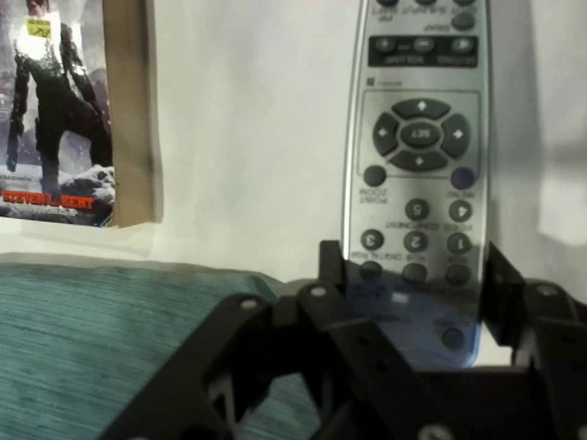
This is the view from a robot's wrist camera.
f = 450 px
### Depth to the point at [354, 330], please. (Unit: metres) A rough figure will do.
0.10 meters.

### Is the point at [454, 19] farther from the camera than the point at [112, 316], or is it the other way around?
The point at [112, 316].

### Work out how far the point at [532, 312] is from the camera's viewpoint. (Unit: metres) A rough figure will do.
0.11 meters.

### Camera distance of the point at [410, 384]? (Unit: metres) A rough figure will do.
0.08 meters.

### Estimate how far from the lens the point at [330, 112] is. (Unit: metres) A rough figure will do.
0.23 meters.

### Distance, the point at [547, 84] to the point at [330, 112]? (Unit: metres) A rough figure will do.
0.10 meters.

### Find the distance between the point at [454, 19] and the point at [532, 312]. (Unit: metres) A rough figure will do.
0.10 meters.

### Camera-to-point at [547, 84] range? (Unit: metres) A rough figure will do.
0.19 meters.

